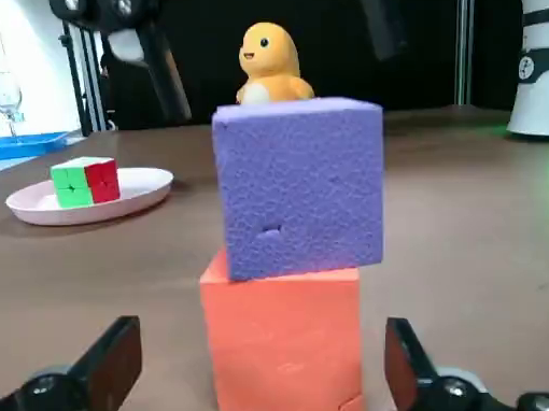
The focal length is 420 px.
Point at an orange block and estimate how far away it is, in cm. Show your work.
Pixel: (282, 332)
Opposite edges: (208, 333), (360, 333)
Span in the image = 360 − 208 = 152 px
True span ≈ 6.0 cm
Depth = focal length × true span ÷ span in the image = 420 × 6.0 ÷ 152 = 16.6 cm
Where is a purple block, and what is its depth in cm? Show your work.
Pixel: (301, 163)
Opposite edges: (221, 194), (382, 180)
Span in the image = √((382 − 221)² + (194 − 180)²) = 162 px
True span ≈ 5.7 cm
Depth = focal length × true span ÷ span in the image = 420 × 5.7 ÷ 162 = 14.8 cm
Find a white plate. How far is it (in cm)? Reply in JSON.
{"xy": [149, 193], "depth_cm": 46.1}
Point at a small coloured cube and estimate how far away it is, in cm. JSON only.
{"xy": [86, 181], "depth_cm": 45.2}
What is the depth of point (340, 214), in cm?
15.3
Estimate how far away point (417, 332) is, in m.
0.220
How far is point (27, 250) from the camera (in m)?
0.372
